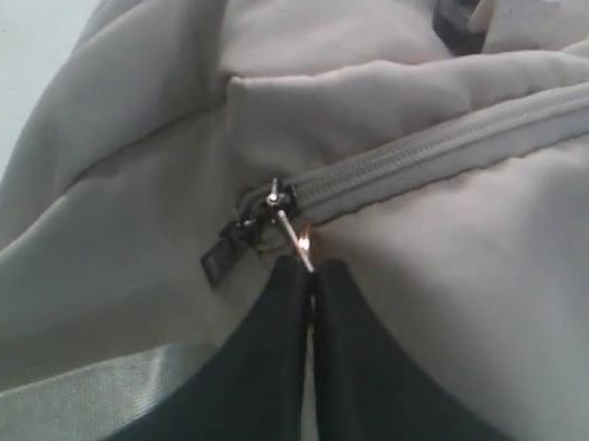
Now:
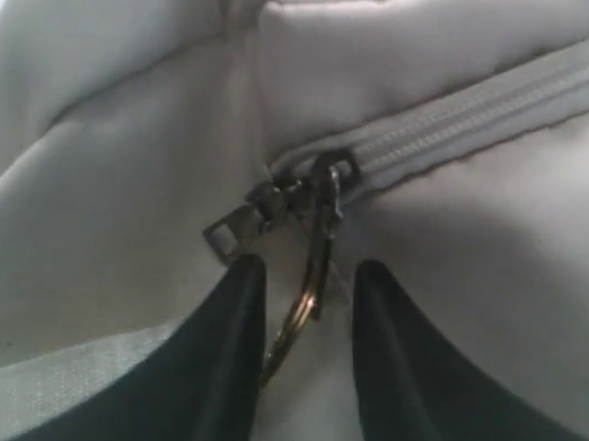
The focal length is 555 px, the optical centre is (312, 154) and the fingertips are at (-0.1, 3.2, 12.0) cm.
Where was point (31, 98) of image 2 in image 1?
[56, 165]
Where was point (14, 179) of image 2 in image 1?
[43, 226]
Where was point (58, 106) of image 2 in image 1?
[76, 170]
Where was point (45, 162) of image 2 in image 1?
[67, 212]
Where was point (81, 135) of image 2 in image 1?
[95, 191]
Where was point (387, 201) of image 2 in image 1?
[324, 233]
